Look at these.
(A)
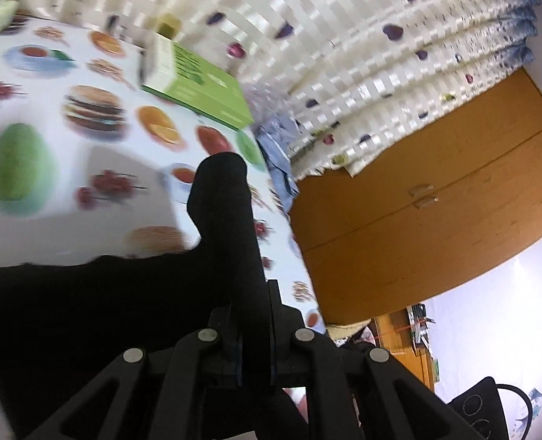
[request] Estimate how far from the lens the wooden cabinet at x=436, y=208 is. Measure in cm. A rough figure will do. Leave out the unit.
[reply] 82
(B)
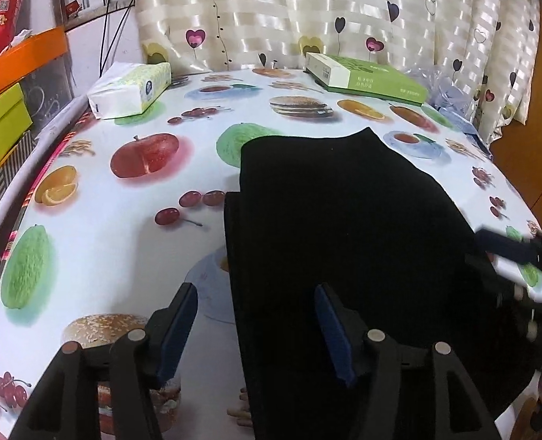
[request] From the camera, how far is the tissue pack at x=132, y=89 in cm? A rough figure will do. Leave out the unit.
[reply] 26
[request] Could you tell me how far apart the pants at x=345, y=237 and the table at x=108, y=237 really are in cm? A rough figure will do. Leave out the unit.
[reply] 18
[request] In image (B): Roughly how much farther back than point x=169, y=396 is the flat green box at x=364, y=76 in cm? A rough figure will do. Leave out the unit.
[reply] 26
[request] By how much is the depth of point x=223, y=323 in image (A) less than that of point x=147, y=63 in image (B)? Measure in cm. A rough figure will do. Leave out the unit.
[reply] 28
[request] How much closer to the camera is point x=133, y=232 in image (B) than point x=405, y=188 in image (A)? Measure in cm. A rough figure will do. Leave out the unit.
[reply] 73
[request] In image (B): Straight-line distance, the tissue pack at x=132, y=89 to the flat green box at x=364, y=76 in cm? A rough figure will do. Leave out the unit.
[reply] 39
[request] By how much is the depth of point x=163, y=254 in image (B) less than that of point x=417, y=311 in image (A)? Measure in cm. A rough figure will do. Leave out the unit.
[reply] 91
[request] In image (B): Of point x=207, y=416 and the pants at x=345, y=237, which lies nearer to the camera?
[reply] point x=207, y=416
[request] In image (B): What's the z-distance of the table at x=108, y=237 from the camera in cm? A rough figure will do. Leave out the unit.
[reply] 16
